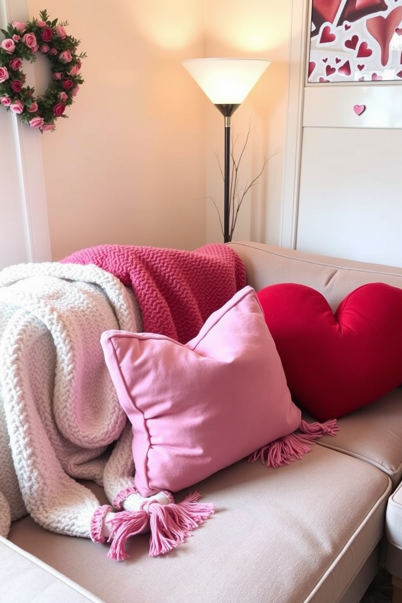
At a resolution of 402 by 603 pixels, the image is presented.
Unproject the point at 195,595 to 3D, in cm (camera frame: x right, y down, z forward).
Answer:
(-1, 48, 94)

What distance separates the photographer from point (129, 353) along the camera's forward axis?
1165mm

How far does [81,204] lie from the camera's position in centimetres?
217

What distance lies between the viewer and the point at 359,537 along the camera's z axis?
114cm

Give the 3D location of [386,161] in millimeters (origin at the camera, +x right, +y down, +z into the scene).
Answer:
(699, -530, 2156)

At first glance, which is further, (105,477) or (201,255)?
(201,255)

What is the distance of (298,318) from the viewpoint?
1.53 m

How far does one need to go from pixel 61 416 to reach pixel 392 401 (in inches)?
35.7

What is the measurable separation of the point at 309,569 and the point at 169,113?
1.95 meters

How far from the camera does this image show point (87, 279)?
1.40m

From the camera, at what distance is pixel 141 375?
1.16 meters

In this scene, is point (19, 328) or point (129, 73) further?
point (129, 73)

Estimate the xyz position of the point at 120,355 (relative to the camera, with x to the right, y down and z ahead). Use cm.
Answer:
(-16, 11, 116)

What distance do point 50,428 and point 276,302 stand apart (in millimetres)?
687

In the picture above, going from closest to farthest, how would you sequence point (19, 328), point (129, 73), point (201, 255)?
point (19, 328) < point (201, 255) < point (129, 73)

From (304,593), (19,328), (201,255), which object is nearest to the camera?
(304,593)

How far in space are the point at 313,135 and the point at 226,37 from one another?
0.60m

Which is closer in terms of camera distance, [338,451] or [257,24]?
[338,451]

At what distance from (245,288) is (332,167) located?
42.6 inches

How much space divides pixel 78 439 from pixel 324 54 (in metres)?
1.73

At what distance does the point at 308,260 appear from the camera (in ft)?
6.09

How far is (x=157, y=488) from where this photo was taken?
1176 millimetres

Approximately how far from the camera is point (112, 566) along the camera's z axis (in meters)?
1.01
